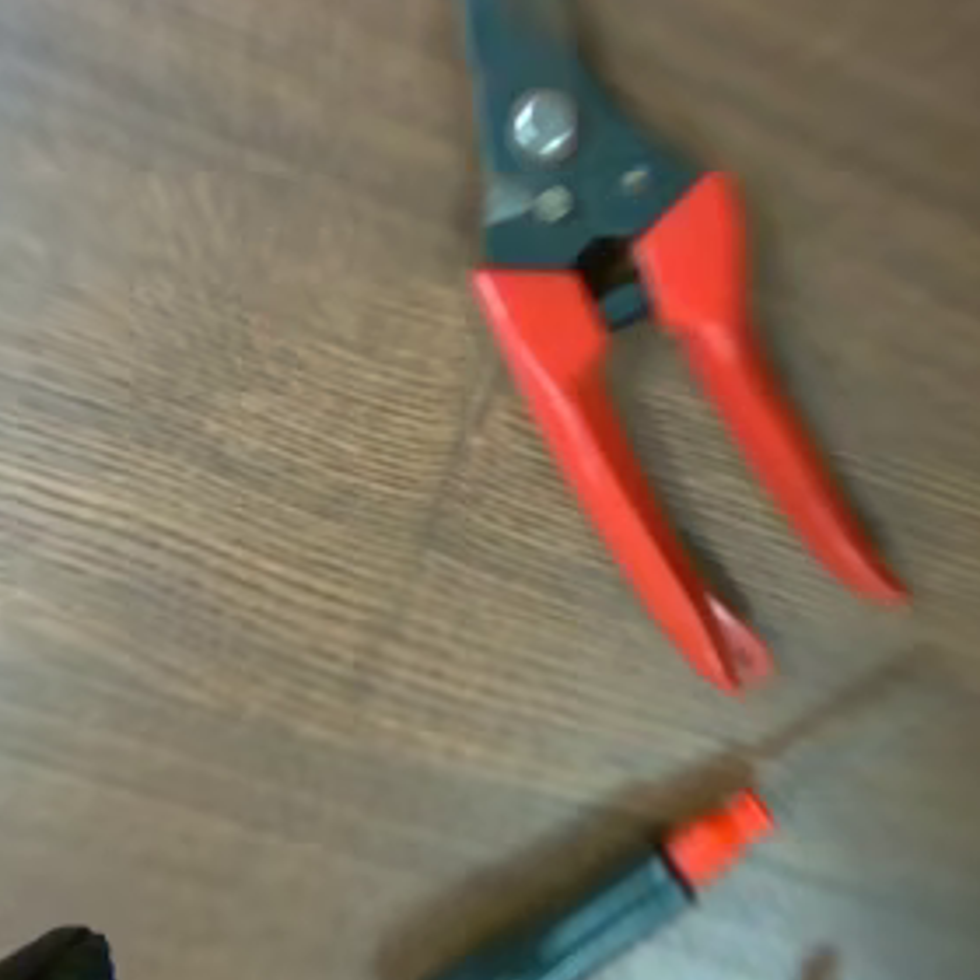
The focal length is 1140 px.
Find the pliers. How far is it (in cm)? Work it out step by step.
Position in the image: (614, 222)
Endpoints: (504, 359), (742, 256)
Size in the image = √((742 − 504)² + (359 − 256)²) = 259 px
Actual size ≈ 4.8 cm
Distance from the camera = focal length × actual size / size in the image = 1140 × 4.8 / 259 = 21.1 cm
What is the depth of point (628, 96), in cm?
21.3
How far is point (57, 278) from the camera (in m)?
0.21
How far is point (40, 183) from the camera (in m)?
0.21
